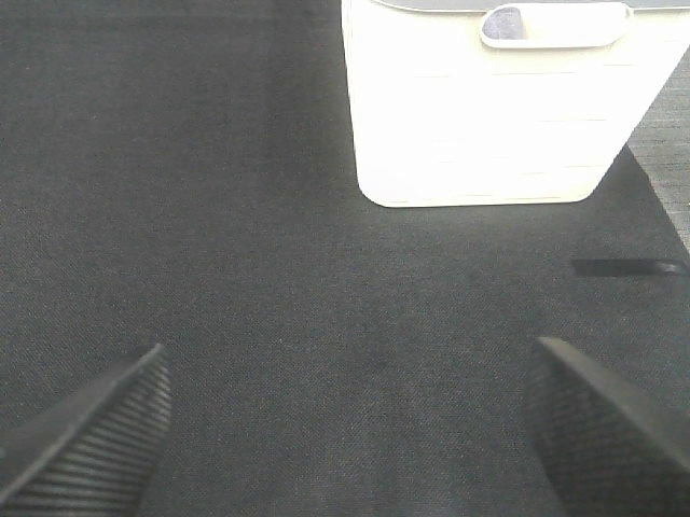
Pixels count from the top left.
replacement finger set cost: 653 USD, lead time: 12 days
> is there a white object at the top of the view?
Yes, there's a white object at the top.
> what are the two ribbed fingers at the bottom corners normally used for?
gripping objects
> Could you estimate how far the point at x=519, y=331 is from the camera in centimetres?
39.9
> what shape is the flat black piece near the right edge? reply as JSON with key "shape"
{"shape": "long thin rectangle"}
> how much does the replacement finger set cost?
653 USD
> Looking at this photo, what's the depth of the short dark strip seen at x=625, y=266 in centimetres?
43.9
